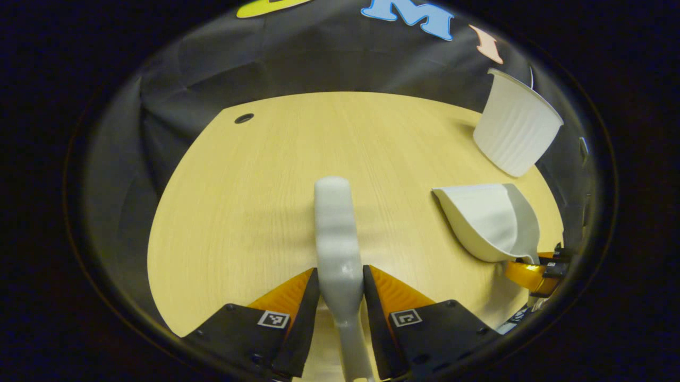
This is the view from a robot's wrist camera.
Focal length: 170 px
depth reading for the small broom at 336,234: 13 cm
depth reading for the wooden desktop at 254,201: 21 cm
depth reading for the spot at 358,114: 34 cm
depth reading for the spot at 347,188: 15 cm
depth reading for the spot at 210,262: 15 cm
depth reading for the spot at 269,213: 20 cm
